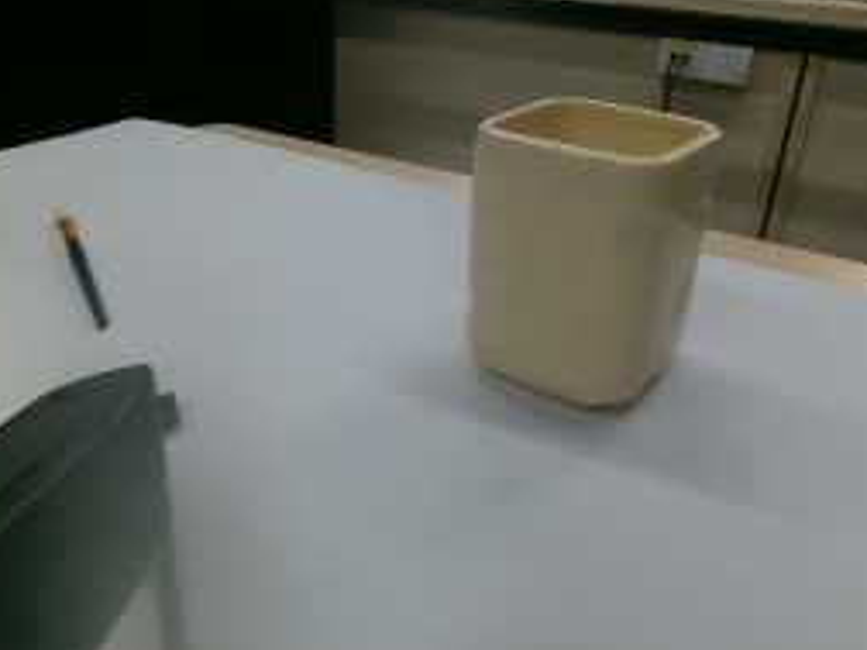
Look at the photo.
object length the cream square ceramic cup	5.2 inches
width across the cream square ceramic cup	3.6 inches
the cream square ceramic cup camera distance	10.4 inches
